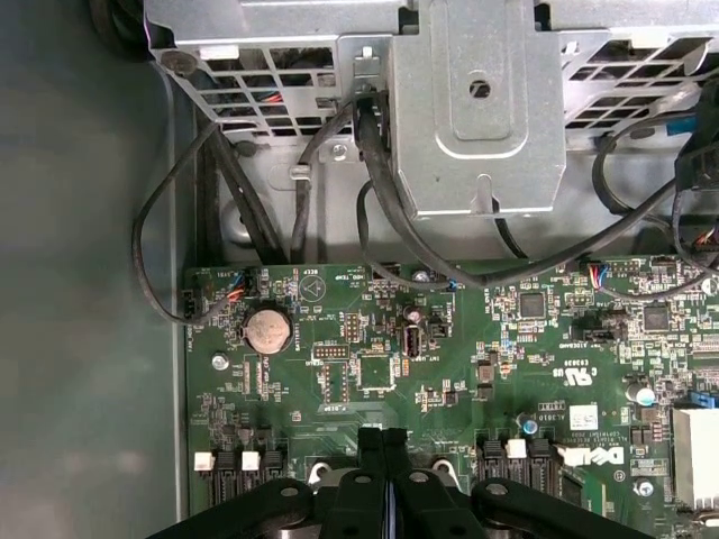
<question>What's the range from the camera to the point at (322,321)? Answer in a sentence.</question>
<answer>It's about 20.8 centimetres away.</answer>
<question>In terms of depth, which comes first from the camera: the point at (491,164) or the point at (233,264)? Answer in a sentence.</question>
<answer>The closer one is the point at (491,164).</answer>
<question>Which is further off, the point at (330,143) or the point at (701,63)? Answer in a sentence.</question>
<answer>It would be the point at (330,143).</answer>
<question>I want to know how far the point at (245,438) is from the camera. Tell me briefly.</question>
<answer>Looks like 20.4 centimetres.</answer>
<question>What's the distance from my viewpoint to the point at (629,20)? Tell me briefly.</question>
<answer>About 13.0 centimetres.</answer>
